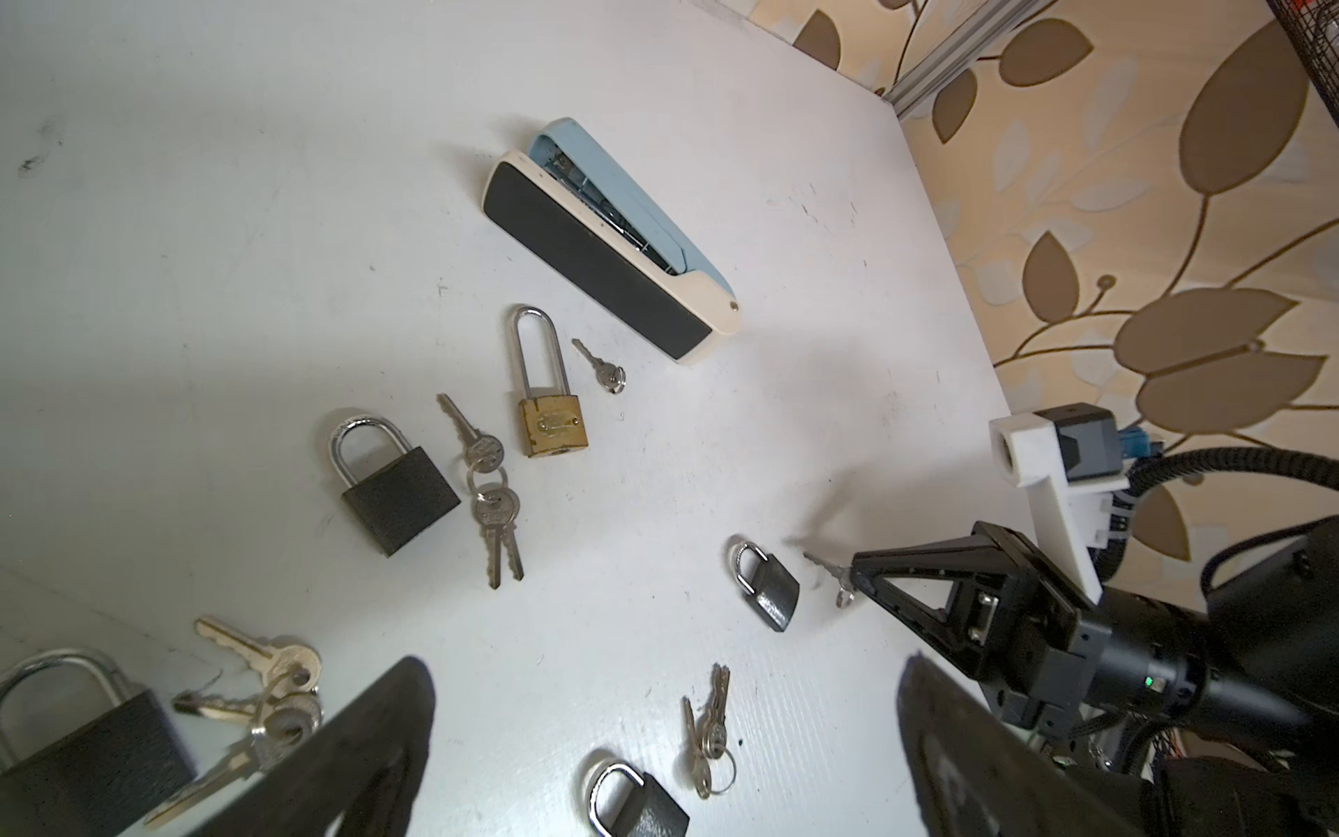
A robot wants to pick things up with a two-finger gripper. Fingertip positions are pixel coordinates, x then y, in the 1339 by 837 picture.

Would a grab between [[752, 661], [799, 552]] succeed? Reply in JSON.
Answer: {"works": true}

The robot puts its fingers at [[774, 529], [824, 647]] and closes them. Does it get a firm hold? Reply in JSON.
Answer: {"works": false, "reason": "slips"}

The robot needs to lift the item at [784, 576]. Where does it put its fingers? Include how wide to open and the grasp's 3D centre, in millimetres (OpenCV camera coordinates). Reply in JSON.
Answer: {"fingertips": [[741, 529], [794, 651]], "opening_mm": 76, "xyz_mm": [61, 98, 285]}

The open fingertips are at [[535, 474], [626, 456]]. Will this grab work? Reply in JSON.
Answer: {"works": false, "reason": "slips"}

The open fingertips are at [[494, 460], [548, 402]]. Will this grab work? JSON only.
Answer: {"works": false, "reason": "finger_hits_object"}

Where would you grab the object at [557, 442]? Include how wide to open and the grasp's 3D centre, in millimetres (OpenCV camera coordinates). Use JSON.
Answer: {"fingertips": [[498, 435], [596, 422]], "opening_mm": 52, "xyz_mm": [-59, 5, 234]}

